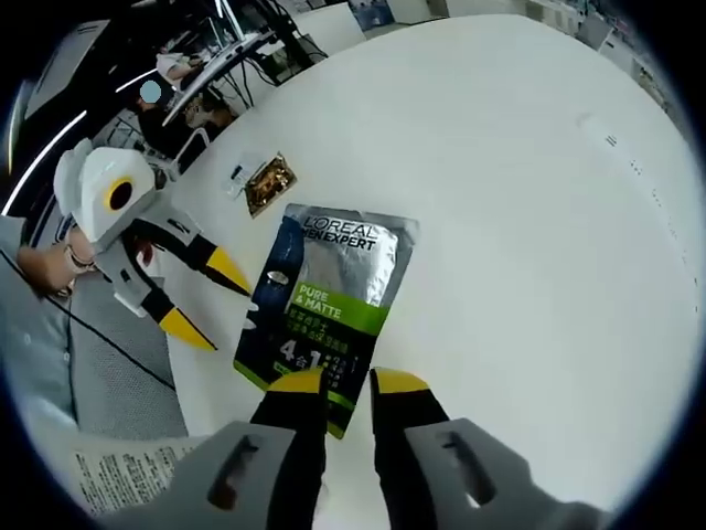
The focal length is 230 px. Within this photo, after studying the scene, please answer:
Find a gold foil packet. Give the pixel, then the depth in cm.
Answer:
(268,184), 23.6 cm

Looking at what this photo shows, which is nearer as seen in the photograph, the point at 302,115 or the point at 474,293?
the point at 474,293

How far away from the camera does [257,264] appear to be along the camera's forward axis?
20.2 centimetres

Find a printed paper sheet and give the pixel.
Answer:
(110, 475)

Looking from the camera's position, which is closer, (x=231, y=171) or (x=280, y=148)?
(x=280, y=148)

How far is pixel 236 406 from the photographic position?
0.163 meters

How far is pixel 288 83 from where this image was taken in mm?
344

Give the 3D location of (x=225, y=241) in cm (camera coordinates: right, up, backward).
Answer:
(-14.1, 2.7, -23.5)

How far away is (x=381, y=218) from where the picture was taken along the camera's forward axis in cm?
16.8

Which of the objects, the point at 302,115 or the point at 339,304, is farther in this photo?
the point at 302,115

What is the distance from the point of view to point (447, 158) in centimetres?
16.3

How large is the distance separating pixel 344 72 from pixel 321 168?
0.228 metres

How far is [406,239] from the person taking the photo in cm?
15.5

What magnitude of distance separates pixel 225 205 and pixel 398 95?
9.89 inches

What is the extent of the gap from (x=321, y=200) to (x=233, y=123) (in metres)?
0.368

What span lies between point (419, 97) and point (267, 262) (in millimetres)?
235

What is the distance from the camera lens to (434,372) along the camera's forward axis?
0.121m

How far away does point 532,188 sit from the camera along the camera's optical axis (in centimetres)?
12.8

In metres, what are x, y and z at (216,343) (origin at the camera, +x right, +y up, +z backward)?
(-0.132, -0.078, -0.193)
